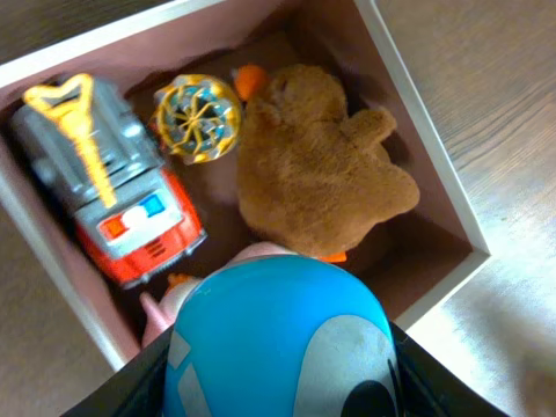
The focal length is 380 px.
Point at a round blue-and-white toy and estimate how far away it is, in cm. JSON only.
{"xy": [280, 345], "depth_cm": 6.9}
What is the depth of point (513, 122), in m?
0.352
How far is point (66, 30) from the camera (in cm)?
23.1
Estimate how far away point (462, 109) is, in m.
0.331
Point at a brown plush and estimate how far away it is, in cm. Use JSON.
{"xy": [324, 187], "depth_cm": 20.3}
